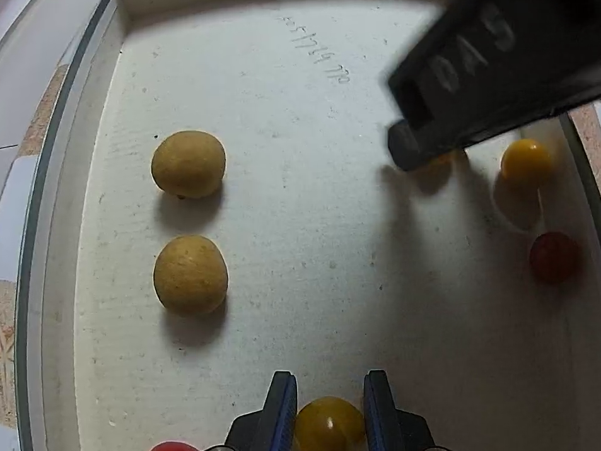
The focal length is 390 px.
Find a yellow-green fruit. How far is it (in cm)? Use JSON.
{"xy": [188, 277], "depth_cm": 11.4}
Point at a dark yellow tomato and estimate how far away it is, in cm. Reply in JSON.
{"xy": [328, 434], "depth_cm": 10.6}
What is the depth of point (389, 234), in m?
0.142
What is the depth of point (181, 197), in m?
0.134
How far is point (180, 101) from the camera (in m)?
0.155
